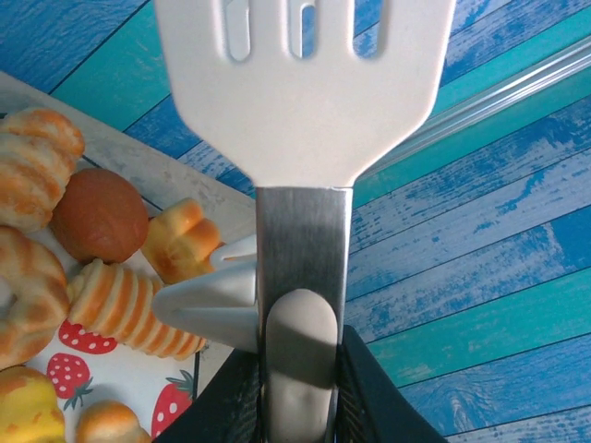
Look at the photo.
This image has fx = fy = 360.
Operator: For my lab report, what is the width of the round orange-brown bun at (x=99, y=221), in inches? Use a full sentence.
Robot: The estimated width of the round orange-brown bun at (x=99, y=221) is 3.1 in.
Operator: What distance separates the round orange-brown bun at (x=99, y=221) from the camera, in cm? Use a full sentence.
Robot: In this image, the depth of the round orange-brown bun at (x=99, y=221) is roughly 31.4 cm.
